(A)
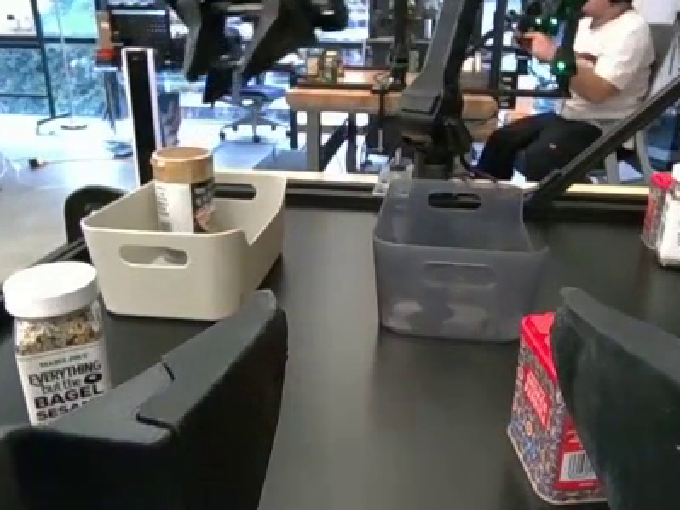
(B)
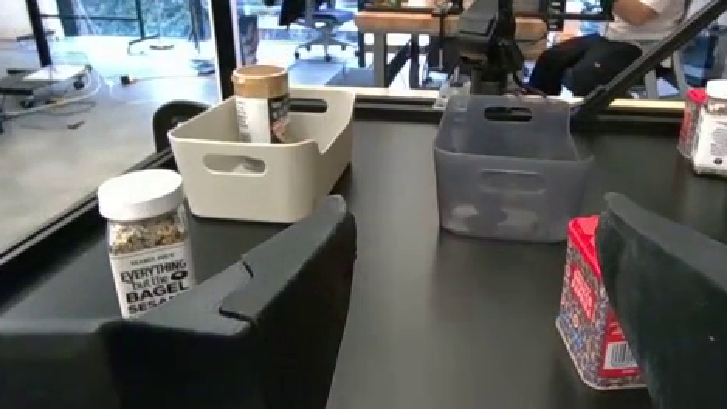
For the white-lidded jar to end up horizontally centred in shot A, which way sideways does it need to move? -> right
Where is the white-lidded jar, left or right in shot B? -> left
